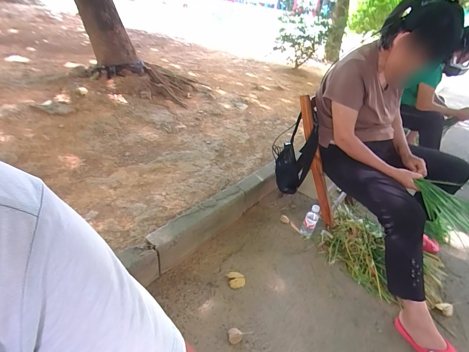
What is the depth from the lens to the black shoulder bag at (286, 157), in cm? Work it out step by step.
Edges: (299, 113), (299, 187)
Physical size across the view ≈ 35.6 cm
Apparent size = 187 - 113 = 74 px
Focal length ≈ 250 px
Distance = focal length × physical size / apparent size = 250 × 35.6 / 74 = 120.3 cm
